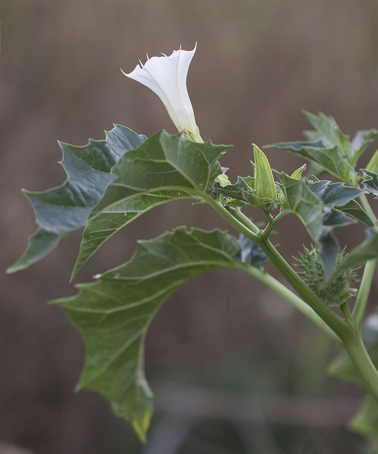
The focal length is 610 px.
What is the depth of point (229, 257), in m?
0.40
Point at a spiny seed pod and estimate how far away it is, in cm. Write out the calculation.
Location: (322, 281)
Edge pixels: (299, 253), (349, 297)
Apparent size = sqrt((349 - 299)^2 + (297 - 253)^2) = 67 px
Physical size: about 3.7 cm
Distance = focal length * physical size / apparent size = 610 * 3.7 / 67 = 33.7 cm
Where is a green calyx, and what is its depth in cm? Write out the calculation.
Location: (264, 180)
Edge pixels: (253, 143), (270, 211)
Apparent size = sqrt((270 - 253)^2 + (211 - 143)^2) = 70 px
Physical size: about 3.8 cm
Distance = focal length * physical size / apparent size = 610 * 3.8 / 70 = 33.1 cm
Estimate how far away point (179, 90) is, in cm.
34.6
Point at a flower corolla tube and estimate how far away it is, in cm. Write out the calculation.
Location: (171, 87)
Edge pixels: (157, 57), (195, 141)
Apparent size = sqrt((195 - 157)^2 + (141 - 57)^2) = 92 px
Physical size: about 5.1 cm
Distance = focal length * physical size / apparent size = 610 * 5.1 / 92 = 33.8 cm
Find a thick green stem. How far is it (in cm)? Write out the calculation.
Location: (286, 272)
Edge pixels: (209, 196), (345, 332)
Apparent size = sqrt((345 - 209)^2 + (332 - 196)^2) = 192 px
Physical size: about 10.4 cm
Distance = focal length * physical size / apparent size = 610 * 10.4 / 192 = 33.0 cm
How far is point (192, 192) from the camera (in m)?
0.33
